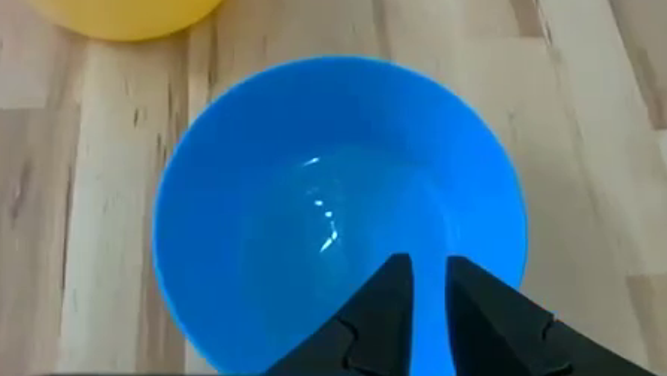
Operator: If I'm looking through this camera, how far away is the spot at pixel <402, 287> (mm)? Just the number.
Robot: 85
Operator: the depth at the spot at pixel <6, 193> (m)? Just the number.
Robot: 0.209
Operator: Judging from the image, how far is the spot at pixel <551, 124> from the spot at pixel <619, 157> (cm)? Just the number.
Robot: 3.7
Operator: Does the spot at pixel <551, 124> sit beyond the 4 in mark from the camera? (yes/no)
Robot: yes
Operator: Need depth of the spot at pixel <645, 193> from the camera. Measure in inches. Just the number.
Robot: 8.3
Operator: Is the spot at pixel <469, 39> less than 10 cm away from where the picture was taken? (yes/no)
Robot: no
